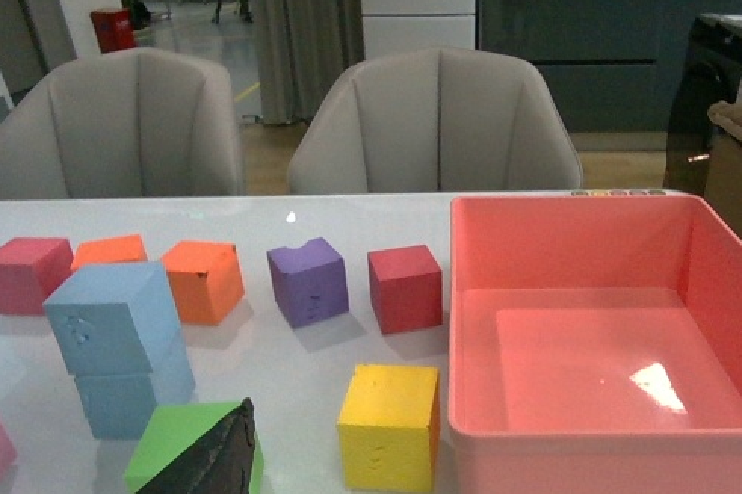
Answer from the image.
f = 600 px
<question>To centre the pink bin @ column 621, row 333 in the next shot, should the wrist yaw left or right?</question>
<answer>Right.</answer>
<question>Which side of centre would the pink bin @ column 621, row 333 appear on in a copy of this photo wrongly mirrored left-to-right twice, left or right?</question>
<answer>Right.</answer>
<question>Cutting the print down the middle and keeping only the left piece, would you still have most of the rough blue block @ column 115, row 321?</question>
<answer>Yes.</answer>
